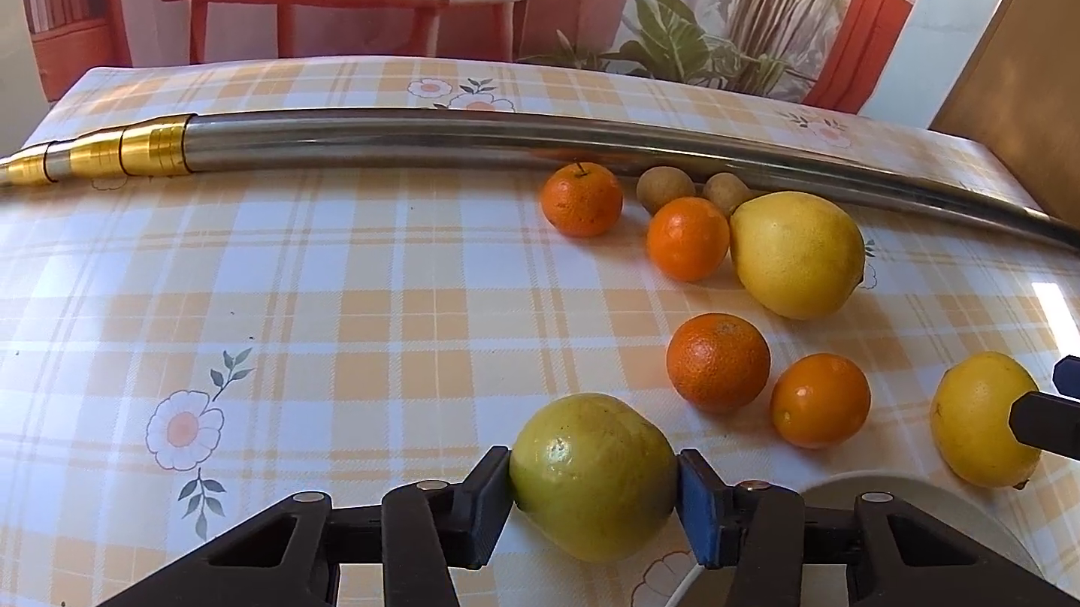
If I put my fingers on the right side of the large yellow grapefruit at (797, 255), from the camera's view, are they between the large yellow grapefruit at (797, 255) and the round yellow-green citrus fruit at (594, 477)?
no
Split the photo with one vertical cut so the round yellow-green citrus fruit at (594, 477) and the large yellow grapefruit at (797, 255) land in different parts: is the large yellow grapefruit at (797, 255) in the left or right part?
right
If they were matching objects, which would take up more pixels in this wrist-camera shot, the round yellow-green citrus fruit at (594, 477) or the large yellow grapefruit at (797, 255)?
the round yellow-green citrus fruit
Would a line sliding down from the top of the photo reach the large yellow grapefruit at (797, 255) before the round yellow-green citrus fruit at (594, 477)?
yes
